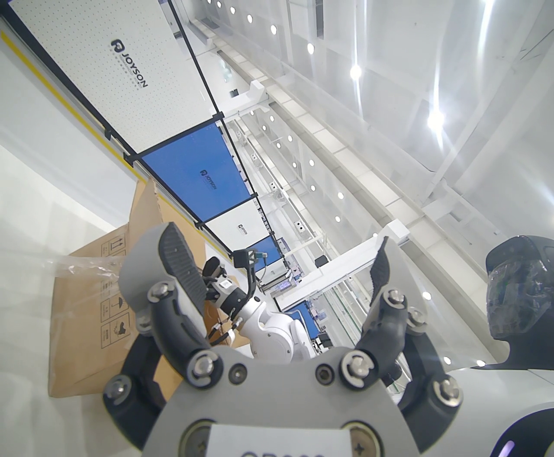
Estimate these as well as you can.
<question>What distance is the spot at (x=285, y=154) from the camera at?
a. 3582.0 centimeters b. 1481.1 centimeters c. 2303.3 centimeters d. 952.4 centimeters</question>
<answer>d. 952.4 centimeters</answer>
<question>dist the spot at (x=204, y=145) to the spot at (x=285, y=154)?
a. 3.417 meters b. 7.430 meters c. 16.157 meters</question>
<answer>b. 7.430 meters</answer>
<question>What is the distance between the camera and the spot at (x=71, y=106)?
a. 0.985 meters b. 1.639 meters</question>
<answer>b. 1.639 meters</answer>
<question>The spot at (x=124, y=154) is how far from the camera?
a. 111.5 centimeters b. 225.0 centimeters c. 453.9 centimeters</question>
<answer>b. 225.0 centimeters</answer>
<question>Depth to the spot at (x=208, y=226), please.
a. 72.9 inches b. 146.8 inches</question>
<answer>b. 146.8 inches</answer>
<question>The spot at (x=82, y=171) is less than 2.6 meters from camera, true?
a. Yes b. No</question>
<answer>a. Yes</answer>
